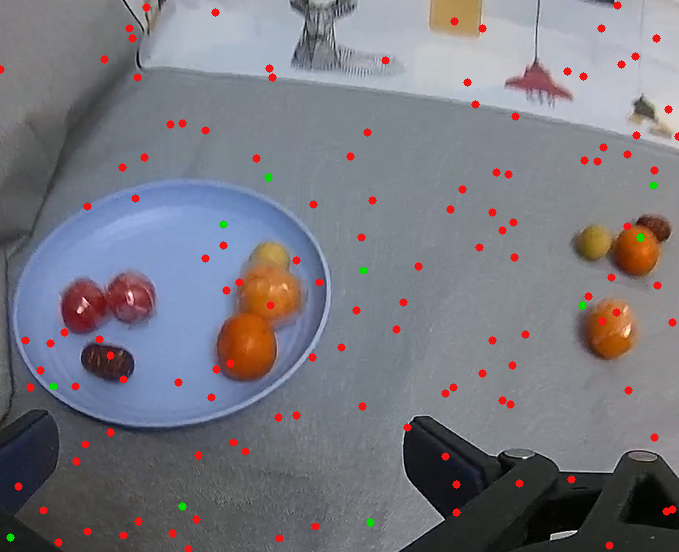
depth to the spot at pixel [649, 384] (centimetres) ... 33.2
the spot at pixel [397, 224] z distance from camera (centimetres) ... 42.1
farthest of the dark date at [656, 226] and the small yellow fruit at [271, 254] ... dark date
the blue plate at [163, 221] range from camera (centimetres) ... 39.1
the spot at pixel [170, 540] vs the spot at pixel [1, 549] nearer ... spot at pixel [1, 549]
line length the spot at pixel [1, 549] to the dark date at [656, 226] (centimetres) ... 48.8
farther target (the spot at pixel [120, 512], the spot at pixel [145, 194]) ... spot at pixel [145, 194]
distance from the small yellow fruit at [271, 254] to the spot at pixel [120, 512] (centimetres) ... 18.4
